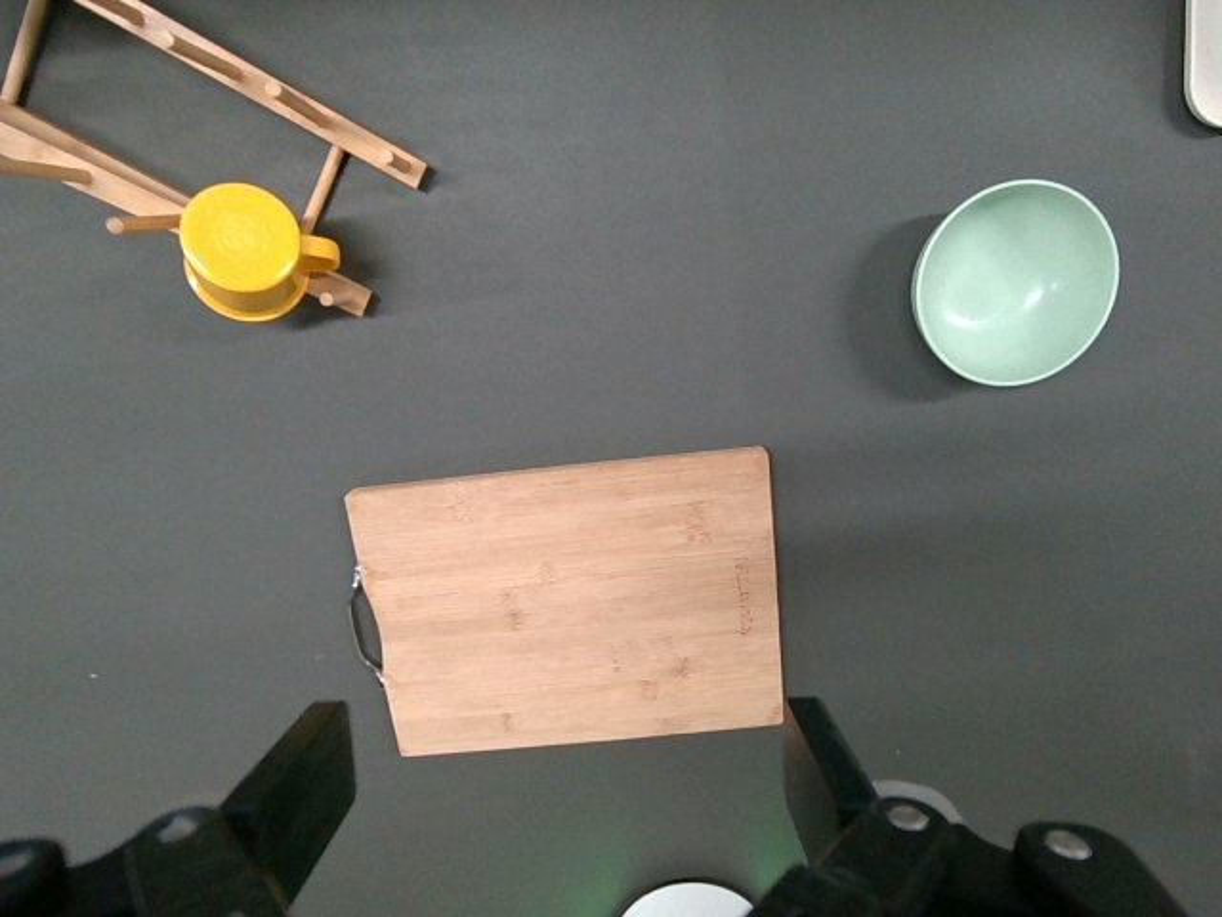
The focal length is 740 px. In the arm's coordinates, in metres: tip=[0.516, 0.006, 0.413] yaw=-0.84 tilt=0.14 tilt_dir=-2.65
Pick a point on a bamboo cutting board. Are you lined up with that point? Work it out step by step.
Bamboo cutting board: pixel (579, 602)
Spot straight below the gripper: (620, 427)
Offset right in the image ~ -0.036 m
Offset up in the image ~ -0.141 m
Image right, in the arm's axes = (cos(yaw), sin(yaw)) = (cos(-0.84), sin(-0.84)) = (0.667, -0.745)
Image up, in the arm's axes = (-sin(yaw), cos(yaw)) = (0.745, 0.667)
Move = offset right * image right + offset up * image up = -0.036 * (0.667, -0.745) + (-0.141) * (0.745, 0.667) = (-0.129, -0.067) m
Target = tip + move = (0.516, 0.006) + (-0.129, -0.067) = (0.387, -0.061) m
Distance to move = sqrt((-0.129)**2 + (-0.067)**2) = 0.145 m
Lined up (within 0.02 m)? 0.145 >= 0.02, so no
